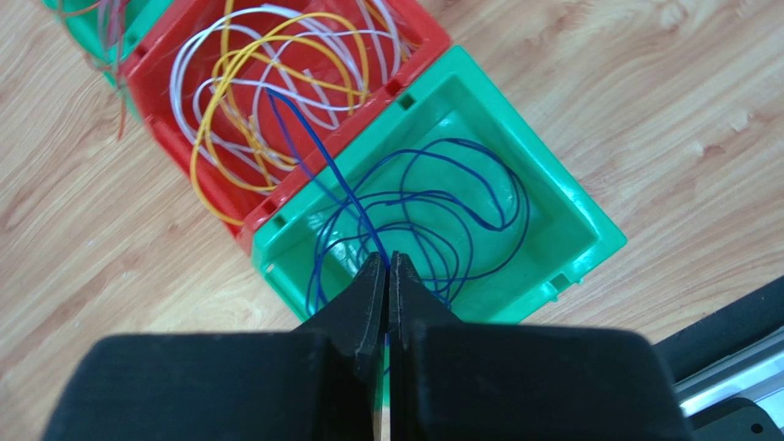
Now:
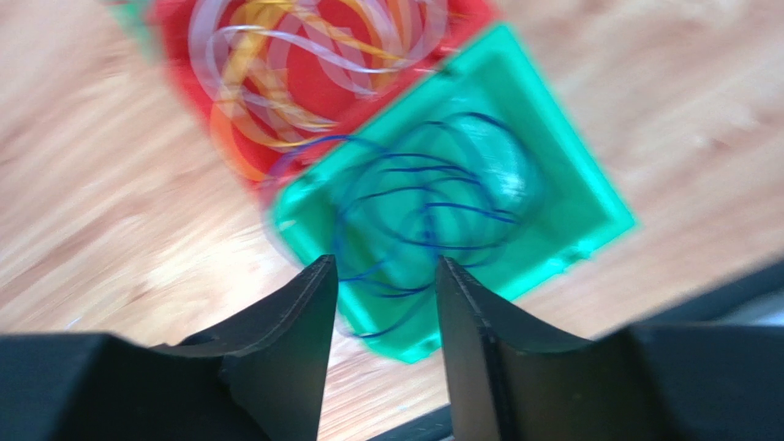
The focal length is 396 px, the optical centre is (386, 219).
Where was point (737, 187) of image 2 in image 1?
[745, 192]
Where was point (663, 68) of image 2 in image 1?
[643, 77]
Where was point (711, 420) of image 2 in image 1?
on the gripper
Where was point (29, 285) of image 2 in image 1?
[31, 347]
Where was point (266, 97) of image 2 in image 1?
[246, 144]
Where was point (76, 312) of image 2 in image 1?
hidden
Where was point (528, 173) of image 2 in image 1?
[511, 195]
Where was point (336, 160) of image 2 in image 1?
[307, 196]
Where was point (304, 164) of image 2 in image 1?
[275, 204]
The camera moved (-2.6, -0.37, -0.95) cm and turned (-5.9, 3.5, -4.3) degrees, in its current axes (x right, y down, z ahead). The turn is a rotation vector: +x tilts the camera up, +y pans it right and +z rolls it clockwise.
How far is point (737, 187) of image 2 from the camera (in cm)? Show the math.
In image 1: (745, 192)
Lens distortion: small
Without the rotation = (745, 192) rotated by (5.9, -3.5, 4.3) degrees = (708, 178)
Parallax in x = 708 - 737 = -29 px
Pixels from centre = 708 - 386 = 322 px
Depth = (focal length * move right - pixels from centre * move ahead) / parallax = (396 * (-2.6) - 322 * (-0.95)) / (-29) = (-1029.6 - (-305.9)) / (-29) = -723.7 / (-29) = 25.0 cm
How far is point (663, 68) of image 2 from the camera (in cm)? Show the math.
In image 1: (643, 77)
Lens distortion: small
Without the rotation = (643, 77) rotated by (5.9, -3.5, 4.3) degrees = (631, 55)
Parallax in x = 631 - 663 = -32 px
Pixels from centre = 631 - 386 = 245 px
Depth = (focal length * move right - pixels from centre * move ahead) / parallax = (396 * (-2.6) - 245 * (-0.95)) / (-32) = (-1029.6 - (-232.75)) / (-32) = -796.85 / (-32) = 24.9 cm
